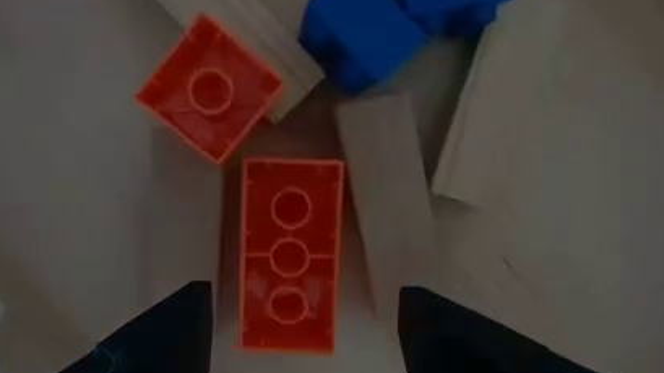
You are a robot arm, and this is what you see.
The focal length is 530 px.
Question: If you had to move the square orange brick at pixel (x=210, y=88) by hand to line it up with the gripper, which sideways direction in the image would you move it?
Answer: Right.

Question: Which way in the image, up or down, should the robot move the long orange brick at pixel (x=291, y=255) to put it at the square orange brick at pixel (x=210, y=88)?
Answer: Up.

